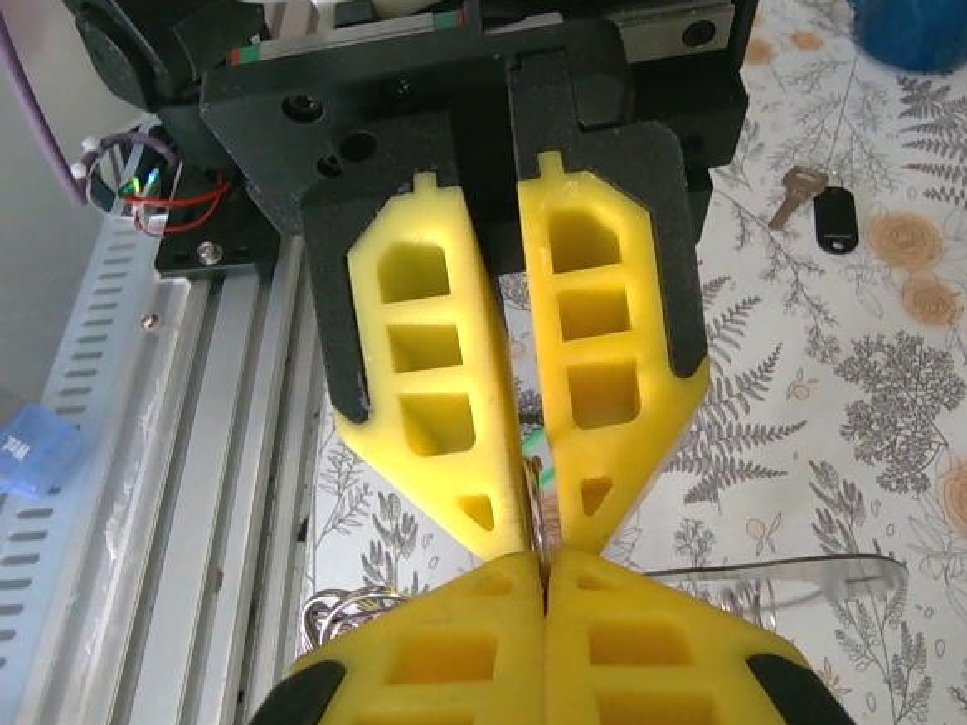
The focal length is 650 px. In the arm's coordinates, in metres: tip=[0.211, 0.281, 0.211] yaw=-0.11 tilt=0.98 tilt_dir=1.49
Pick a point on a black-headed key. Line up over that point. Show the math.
Black-headed key: pixel (830, 216)
Where the gripper would land: (561, 673)
Error right in the picture ≈ 0.161 m
Error up in the picture ≈ 0.227 m
Picture right, in the arm's axes = (cos(yaw), sin(yaw)) = (cos(-0.11), sin(-0.11)) = (0.994, -0.110)
Picture up, in the arm's axes = (-sin(yaw), cos(yaw)) = (0.110, 0.994)
Move = error right × picture right + error up × picture up = 0.161 × (0.994, -0.110) + 0.227 × (0.110, 0.994) = (0.185, 0.208) m
New position = tip + move = (0.211, 0.281) + (0.185, 0.208) = (0.396, 0.489) m
Distance to move = √(0.185² + 0.208²) = 0.278 m
Lined up to begin with (within 0.02 m)? 0.278 ≥ 0.02, so no
